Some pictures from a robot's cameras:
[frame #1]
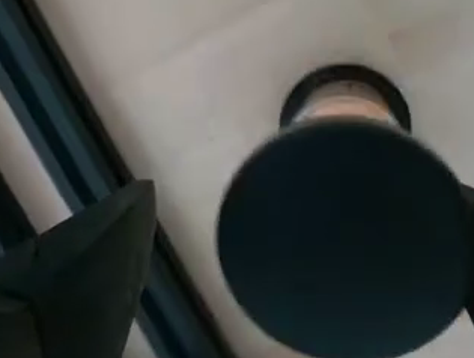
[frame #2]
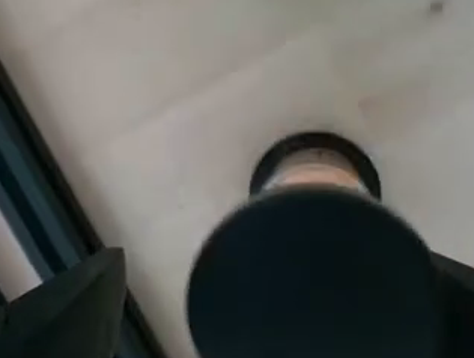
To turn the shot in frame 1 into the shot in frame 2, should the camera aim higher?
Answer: yes
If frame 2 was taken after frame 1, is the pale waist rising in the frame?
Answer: no
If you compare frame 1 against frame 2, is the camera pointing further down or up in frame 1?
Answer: down
